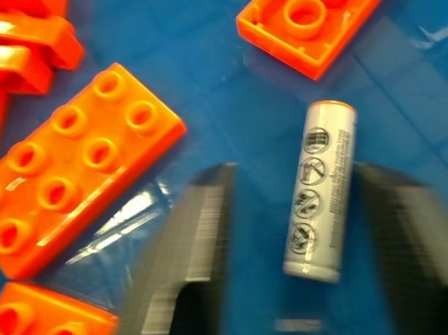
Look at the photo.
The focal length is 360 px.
**Question:** How long is the battery seen at column 320, row 190, as best you can tell?
(A) 0.023 meters
(B) 0.050 meters
**Answer:** (B) 0.050 meters

**Question:** To pick up the battery seen at column 320, row 190, how wide is it across?
**Answer:** 0.015 meters

